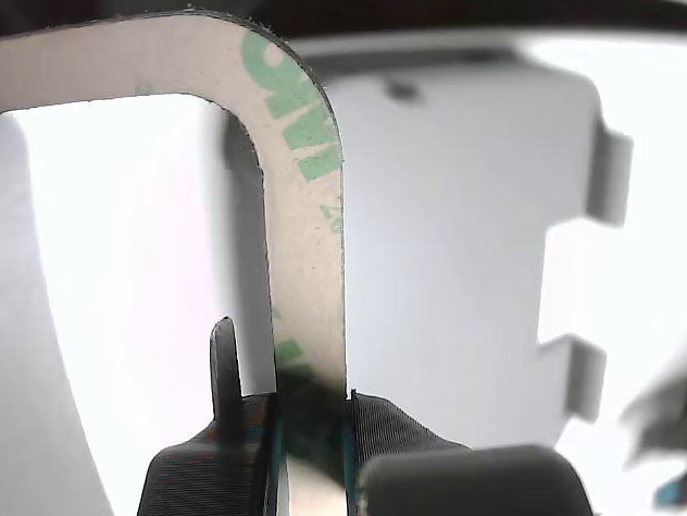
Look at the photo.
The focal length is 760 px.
Question: Quick one: depth of point (x=606, y=59)? No need to be exact. Write numbers in words.
Answer: thirteen inches

Question: Which is farther from the spot the photo was taken from, point (x=435, y=352) or point (x=49, y=419)?
Answer: point (x=435, y=352)

Question: Quick sanity check: the spot near (x=463, y=234) more than 20 inches out from the camera? Answer yes or no.
Answer: no

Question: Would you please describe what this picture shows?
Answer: A dark gripper is holding a flat, pale, bent strip with printed lettering, in front of blurry white and grey shapes.

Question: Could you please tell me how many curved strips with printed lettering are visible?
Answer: Just one

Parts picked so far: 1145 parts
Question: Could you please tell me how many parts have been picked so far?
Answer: 1145 parts

Question: Quick sanity check: point (x=523, y=168) more than 23 inches out from the camera? Answer yes or no.
Answer: no

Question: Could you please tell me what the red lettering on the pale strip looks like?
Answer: The lettering is green, not red.

